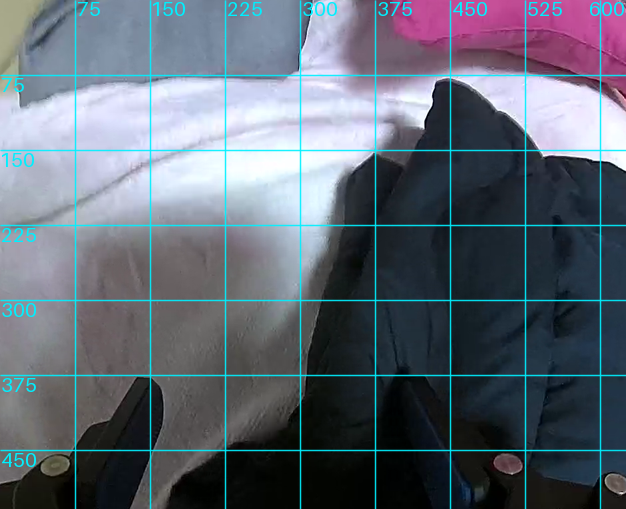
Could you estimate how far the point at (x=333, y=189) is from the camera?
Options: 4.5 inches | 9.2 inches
9.2 inches
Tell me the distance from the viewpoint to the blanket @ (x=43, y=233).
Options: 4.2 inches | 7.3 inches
7.3 inches
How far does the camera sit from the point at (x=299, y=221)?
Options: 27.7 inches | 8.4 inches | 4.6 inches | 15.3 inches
8.4 inches
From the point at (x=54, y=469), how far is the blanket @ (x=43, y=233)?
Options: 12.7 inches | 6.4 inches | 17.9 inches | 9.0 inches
6.4 inches
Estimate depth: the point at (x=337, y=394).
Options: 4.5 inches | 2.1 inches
4.5 inches
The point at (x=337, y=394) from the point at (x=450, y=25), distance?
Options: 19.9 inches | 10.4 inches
10.4 inches
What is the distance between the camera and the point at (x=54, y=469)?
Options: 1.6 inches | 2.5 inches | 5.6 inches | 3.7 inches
2.5 inches
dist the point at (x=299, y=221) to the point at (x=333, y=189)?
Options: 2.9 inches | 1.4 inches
1.4 inches
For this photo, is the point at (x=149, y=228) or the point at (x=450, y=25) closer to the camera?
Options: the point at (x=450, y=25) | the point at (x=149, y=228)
the point at (x=149, y=228)
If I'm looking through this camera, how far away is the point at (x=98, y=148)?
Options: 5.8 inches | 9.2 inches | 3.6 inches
9.2 inches
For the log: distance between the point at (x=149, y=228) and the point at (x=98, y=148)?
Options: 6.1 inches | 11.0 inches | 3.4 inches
3.4 inches
